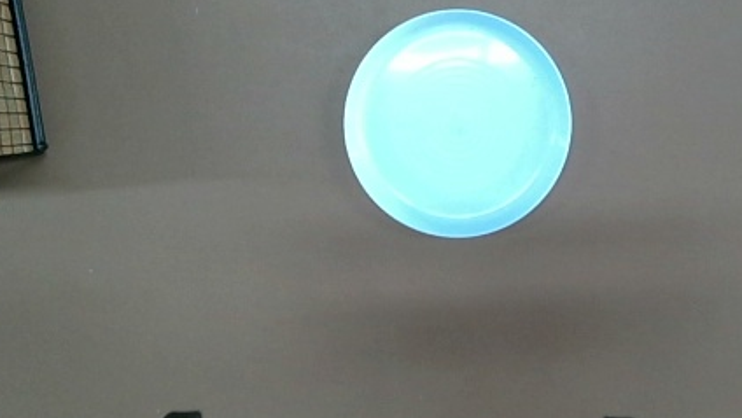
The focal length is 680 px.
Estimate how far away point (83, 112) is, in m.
0.57
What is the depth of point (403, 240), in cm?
58.1
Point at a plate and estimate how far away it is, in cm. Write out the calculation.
Location: (459, 102)
Edges: (458, 9), (458, 236)
Apparent span = 236 - 9 = 227 px
Real span ≈ 18.5 cm
Distance from the camera = focal length * real span / apparent span = 680 * 18.5 / 227 = 55.4 cm
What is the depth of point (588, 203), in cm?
57.3
